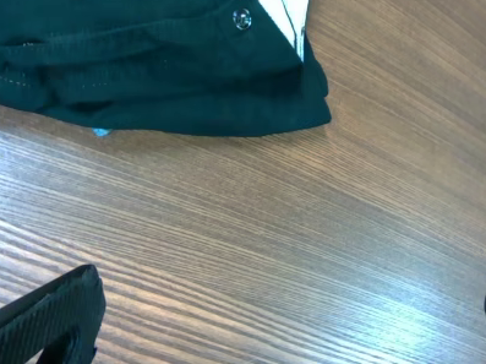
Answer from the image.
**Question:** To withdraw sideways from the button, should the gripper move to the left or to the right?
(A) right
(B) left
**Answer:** A

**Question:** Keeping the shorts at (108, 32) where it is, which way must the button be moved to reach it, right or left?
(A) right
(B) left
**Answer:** B

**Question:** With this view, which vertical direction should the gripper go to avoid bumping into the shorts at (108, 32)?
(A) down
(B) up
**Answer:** A

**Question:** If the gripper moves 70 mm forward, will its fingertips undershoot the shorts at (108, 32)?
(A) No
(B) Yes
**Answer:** B

